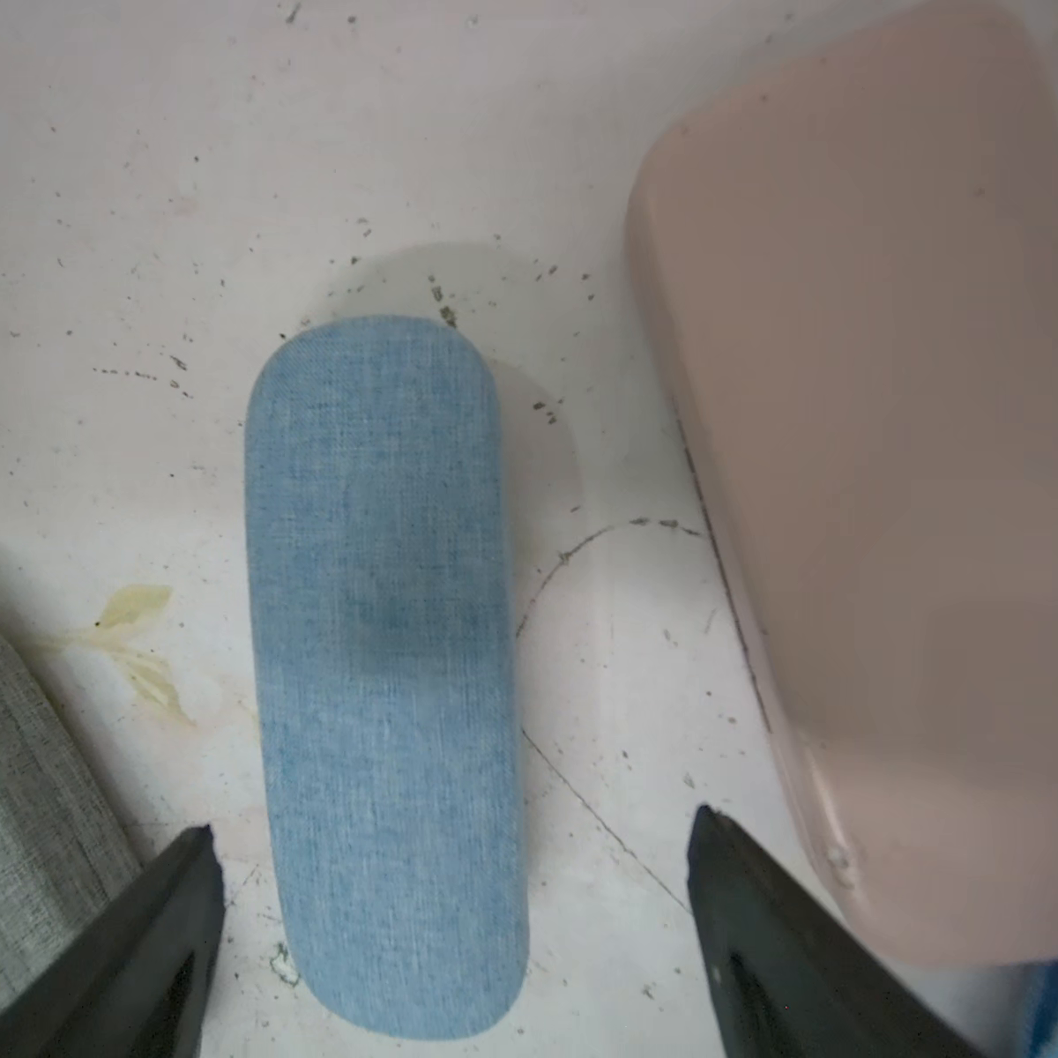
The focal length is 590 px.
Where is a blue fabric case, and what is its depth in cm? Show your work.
Position in the image: (388, 677)
Endpoints: (256, 687), (514, 671)
Span in pixels = √((514 - 256)² + (687 - 671)²) = 258 px
True span ≈ 6.0 cm
Depth = focal length × true span / span in pixels = 590 × 6.0 / 258 = 13.7 cm
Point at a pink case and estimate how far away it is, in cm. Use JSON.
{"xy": [912, 513], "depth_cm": 11.2}
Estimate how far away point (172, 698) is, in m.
0.184
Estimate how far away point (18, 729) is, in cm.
17.4
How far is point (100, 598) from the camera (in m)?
0.186
